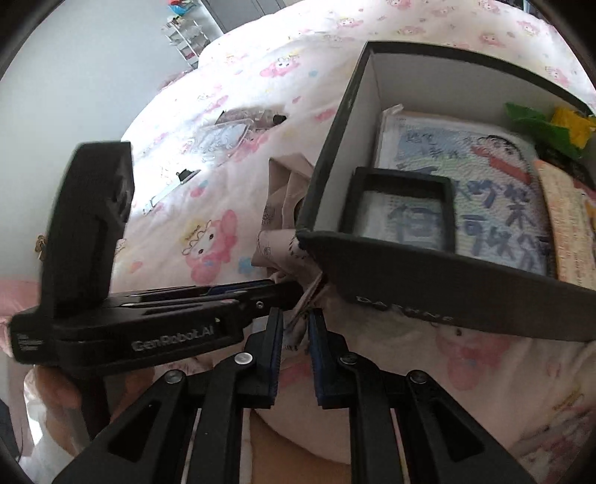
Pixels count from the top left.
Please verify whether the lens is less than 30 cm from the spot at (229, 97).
Nope
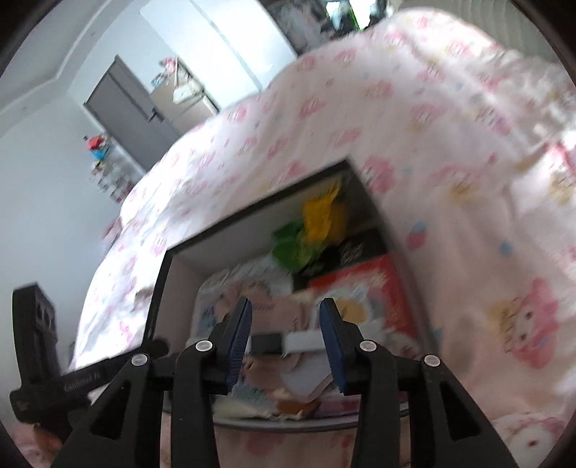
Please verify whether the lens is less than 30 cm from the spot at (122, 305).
Nope
